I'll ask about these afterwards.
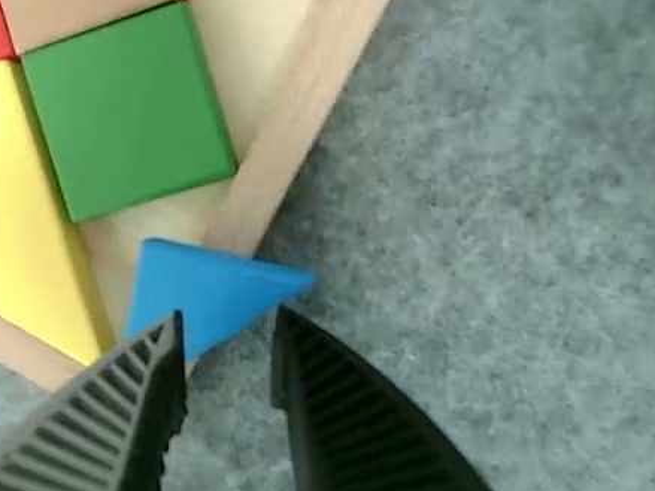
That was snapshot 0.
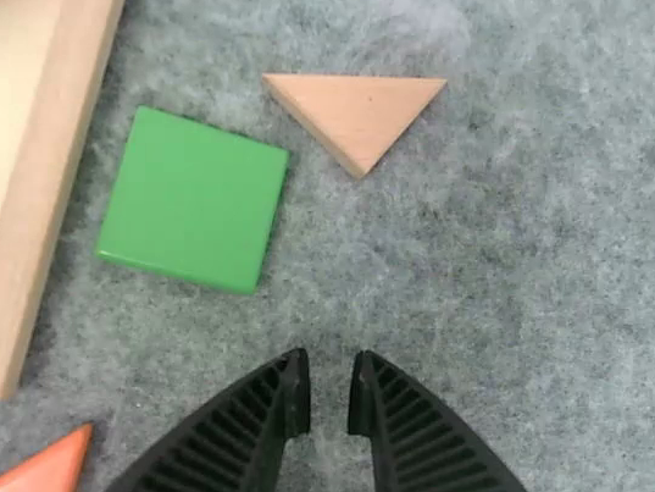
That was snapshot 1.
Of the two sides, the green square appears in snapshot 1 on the left.
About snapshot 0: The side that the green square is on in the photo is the left.
